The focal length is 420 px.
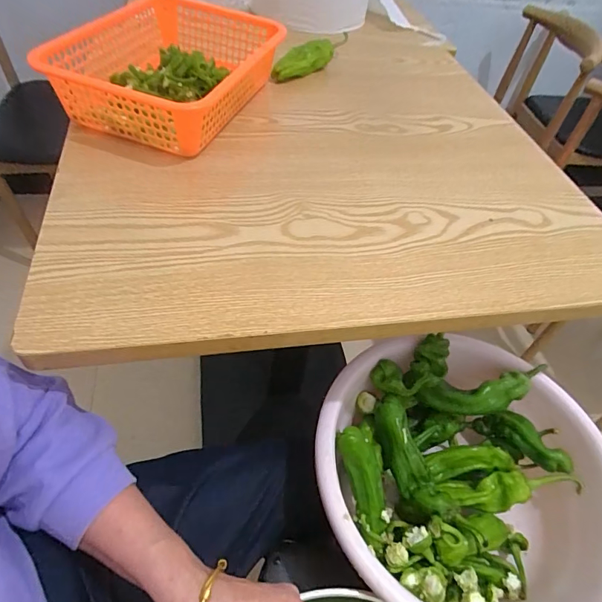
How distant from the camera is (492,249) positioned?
418 mm

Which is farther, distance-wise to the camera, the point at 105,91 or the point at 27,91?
the point at 27,91

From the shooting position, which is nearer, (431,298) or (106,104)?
(431,298)

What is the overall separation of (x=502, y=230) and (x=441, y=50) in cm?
47.0

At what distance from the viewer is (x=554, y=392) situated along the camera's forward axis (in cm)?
52.0

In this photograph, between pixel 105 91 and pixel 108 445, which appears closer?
pixel 108 445

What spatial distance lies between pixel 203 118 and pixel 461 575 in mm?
557

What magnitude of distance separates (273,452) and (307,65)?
0.54m

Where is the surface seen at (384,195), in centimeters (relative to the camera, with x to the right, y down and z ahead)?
(9.4, -11.9, 46.8)

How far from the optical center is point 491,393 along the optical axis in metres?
0.52

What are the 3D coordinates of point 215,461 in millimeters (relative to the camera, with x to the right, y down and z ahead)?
(-105, 199, 517)

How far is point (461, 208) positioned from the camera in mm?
459

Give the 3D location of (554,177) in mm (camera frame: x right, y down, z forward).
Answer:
(313, -152, 516)

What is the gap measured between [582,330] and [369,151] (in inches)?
48.13

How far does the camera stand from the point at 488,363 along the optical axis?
572mm

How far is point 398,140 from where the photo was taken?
51.6cm

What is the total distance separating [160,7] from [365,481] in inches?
26.63

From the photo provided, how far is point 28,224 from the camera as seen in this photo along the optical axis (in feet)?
3.58

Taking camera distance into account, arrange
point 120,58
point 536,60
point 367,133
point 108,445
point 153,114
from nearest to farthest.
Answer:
point 108,445
point 153,114
point 367,133
point 120,58
point 536,60

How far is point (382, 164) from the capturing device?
493mm

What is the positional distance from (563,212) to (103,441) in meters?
0.52

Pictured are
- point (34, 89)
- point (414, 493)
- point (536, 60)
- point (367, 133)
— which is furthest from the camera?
point (536, 60)

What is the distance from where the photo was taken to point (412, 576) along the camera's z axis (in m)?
0.44
